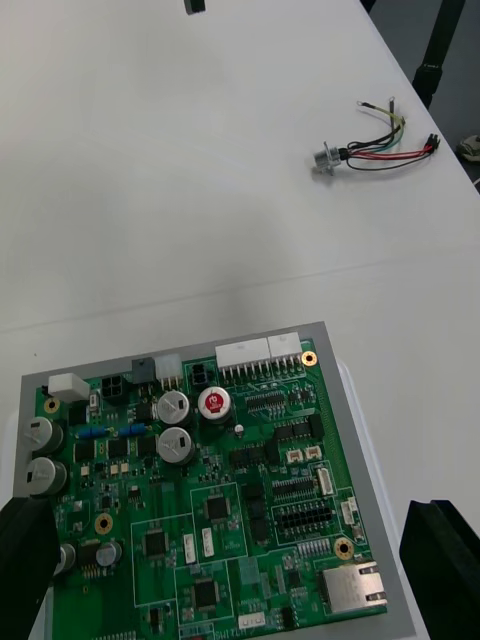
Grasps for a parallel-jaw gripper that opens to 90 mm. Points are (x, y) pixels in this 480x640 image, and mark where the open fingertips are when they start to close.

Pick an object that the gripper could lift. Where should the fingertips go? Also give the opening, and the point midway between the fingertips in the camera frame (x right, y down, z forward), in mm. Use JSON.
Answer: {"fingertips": [[169, 389], [182, 477]], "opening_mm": 50, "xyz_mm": [-33, 62, 219]}

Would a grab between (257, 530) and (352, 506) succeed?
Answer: Yes

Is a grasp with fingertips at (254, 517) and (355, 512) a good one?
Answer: Yes

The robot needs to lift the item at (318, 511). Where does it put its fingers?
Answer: [[265, 517], [344, 516]]

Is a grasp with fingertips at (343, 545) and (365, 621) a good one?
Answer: Yes

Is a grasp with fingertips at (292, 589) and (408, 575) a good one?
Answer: Yes

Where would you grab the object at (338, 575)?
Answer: [[337, 535], [363, 635]]

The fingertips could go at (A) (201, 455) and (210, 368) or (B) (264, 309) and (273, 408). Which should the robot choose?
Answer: B

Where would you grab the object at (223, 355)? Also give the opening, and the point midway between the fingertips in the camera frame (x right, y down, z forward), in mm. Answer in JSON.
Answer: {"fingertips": [[263, 398], [264, 319]], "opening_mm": 50, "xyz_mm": [18, 22, 236]}

